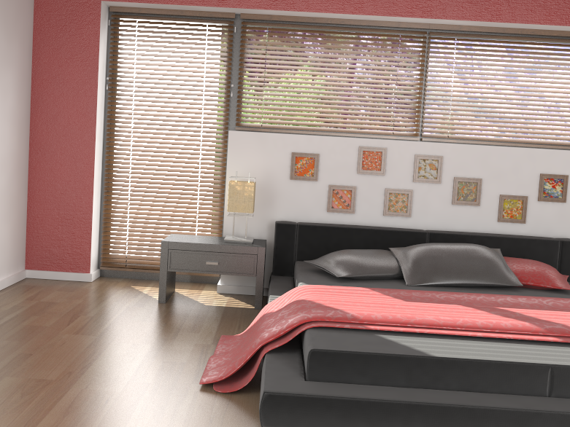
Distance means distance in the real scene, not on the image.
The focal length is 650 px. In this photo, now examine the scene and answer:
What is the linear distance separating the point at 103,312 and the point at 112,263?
109 centimetres

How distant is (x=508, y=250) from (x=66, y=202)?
3.23m

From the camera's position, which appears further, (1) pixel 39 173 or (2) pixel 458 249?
(1) pixel 39 173

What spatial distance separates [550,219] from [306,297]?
2440mm

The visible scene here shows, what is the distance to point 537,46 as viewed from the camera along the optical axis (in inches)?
196

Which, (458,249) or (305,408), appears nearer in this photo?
(305,408)

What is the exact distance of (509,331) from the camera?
284 centimetres

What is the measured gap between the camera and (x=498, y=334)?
111 inches

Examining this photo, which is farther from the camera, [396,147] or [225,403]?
[396,147]

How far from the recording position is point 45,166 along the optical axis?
4.80 metres

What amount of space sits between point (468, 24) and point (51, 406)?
392cm

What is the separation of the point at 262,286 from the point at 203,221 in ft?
3.06

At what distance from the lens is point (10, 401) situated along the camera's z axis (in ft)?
8.41

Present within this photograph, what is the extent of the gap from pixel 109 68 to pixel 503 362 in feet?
12.1

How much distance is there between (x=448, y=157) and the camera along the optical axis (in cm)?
472

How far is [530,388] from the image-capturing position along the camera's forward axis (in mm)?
2506

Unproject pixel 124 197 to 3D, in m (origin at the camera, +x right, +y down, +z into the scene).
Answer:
(-1.25, -0.12, 5.02)

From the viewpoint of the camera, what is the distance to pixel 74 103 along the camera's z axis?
4758mm

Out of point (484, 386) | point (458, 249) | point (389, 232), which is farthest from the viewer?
point (389, 232)

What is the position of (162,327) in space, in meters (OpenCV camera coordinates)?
(-0.72, 0.67, 3.77)

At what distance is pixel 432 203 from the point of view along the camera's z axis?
15.6 ft

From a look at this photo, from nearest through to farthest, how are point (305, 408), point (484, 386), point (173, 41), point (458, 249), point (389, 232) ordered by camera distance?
1. point (305, 408)
2. point (484, 386)
3. point (458, 249)
4. point (389, 232)
5. point (173, 41)

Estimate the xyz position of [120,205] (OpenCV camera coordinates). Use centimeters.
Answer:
(-129, -6, 502)
